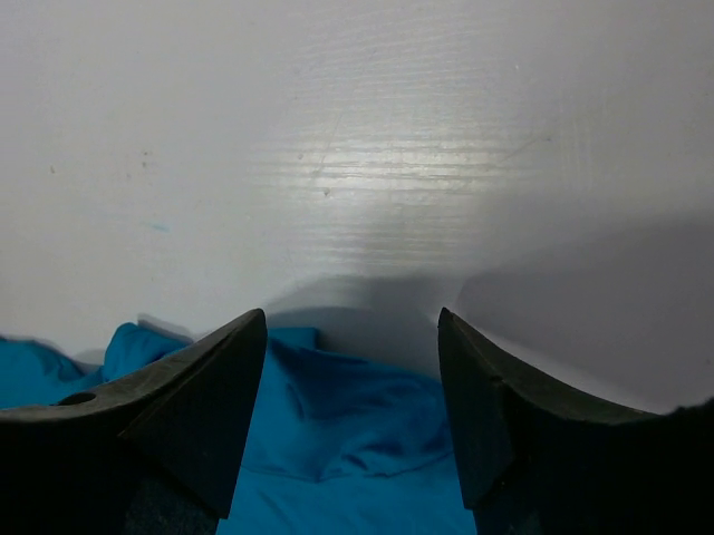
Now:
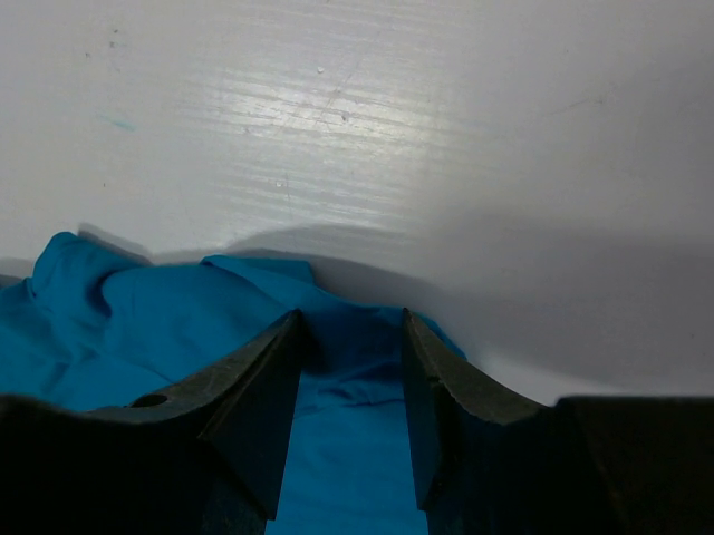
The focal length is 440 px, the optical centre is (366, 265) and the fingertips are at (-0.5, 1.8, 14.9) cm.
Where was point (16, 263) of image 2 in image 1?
[94, 353]
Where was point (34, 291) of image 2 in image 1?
[106, 377]
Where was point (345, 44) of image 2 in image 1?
[315, 130]
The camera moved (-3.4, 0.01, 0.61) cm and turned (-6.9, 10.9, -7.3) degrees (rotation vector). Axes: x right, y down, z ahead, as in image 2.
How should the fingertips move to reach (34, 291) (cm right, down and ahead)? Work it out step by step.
In image 1: (106, 377)
Lens distortion: small
Without the rotation = (106, 377) rotated by (6.9, -10.9, 7.3) degrees = (-27, 291)
Shift in x = -27 - 34 = -61 px
Pixels from centre = -27 - 366 = -393 px
Depth = (focal length · move right - pixels from centre · move ahead) / shift = (440 · (-3.4) - (-393) · 0.61) / (-61) = (-1496 - (-239.73)) / (-61) = -1256.27 / (-61) = 20.6 cm
Right of the camera ≈ -15.8 cm
Down from the camera ≈ 1.3 cm
Offset = (right, down, depth) - fingertips = (-15.8, 1.3, 20.6) - (-0.5, 1.8, 14.9) = (-15.3, -0.5, 5.7) cm
Between the fingers? no
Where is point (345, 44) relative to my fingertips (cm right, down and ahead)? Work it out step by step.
In image 1: (315, 130)
Lens distortion: small
Without the rotation = (315, 130) rotated by (6.9, -10.9, 7.3) degrees = (246, 51)
Shift in x = 246 - 345 = -99 px
Pixels from centre = 246 - 366 = -120 px
Depth = (focal length · move right - pixels from centre · move ahead) / shift = (440 · (-3.4) - (-120) · 0.61) / (-99) = (-1496 - (-73.2)) / (-99) = -1422.8 / (-99) = 14.4 cm
Right of the camera = (x - centre x) · depth / focal length = (345 - 366) · 14.4 / 440 = -0.7 cm
Down from the camera = (y - centre y) · depth / focal length = (44 - 265) · 14.4 / 440 = -7.2 cm
Offset = (right, down, depth) - fingertips = (-0.7, -7.2, 14.4) - (-0.5, 1.8, 14.9) = (-0.2, -9.0, -0.5) cm
Between the fingers? no
